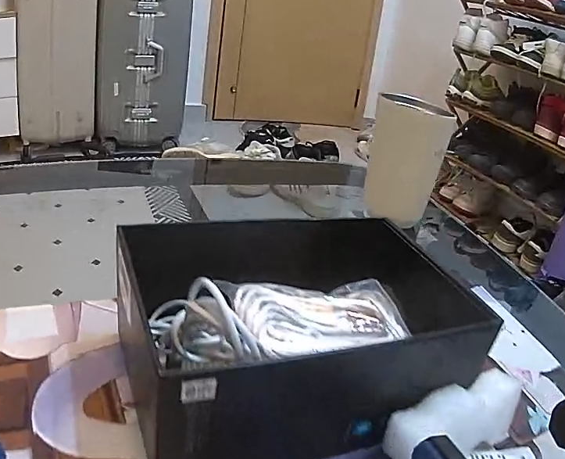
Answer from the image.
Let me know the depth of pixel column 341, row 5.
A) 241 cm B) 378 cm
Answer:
A
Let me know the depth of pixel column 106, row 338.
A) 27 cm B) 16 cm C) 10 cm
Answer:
A
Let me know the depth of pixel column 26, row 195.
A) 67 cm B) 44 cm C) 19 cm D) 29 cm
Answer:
B
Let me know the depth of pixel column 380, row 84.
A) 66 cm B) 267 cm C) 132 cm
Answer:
B
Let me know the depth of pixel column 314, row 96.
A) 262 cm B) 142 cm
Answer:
A
